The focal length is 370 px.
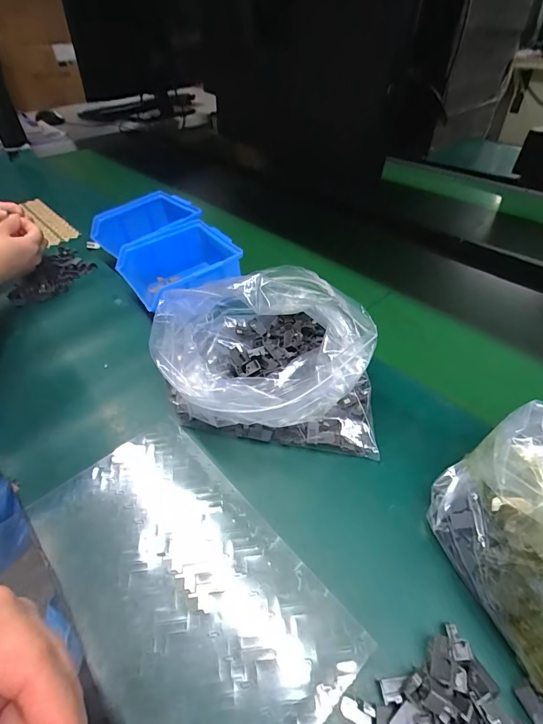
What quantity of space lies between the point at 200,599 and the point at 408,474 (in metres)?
0.187

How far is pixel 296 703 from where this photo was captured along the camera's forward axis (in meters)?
0.217

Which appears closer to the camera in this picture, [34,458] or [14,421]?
[34,458]

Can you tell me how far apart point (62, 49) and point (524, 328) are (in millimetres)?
1769

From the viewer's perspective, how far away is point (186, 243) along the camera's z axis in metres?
0.518

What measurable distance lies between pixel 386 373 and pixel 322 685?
0.268m

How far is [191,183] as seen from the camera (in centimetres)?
111.3

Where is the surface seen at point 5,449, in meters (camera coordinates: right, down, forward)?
(-0.251, 0.083, 0.352)

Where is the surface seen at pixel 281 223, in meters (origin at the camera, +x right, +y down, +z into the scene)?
(0.031, -0.429, 1.161)

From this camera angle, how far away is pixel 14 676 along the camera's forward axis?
0.143 m

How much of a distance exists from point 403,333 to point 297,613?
0.353m

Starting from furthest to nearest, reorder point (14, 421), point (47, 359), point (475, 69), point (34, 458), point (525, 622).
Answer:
1. point (475, 69)
2. point (47, 359)
3. point (14, 421)
4. point (34, 458)
5. point (525, 622)

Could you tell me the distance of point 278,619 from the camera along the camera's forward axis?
24.7cm

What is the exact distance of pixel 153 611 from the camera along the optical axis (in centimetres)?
25.3

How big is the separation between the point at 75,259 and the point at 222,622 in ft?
1.763

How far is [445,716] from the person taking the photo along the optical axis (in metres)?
0.203

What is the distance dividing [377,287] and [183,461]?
1.177ft

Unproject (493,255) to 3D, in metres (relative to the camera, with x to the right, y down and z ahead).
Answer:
(0.332, -0.160, 0.560)

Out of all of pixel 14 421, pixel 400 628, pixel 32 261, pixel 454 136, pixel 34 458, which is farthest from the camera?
pixel 454 136

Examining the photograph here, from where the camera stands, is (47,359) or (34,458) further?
(47,359)

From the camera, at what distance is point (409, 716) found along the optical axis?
0.203 metres

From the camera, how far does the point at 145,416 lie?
0.375 metres
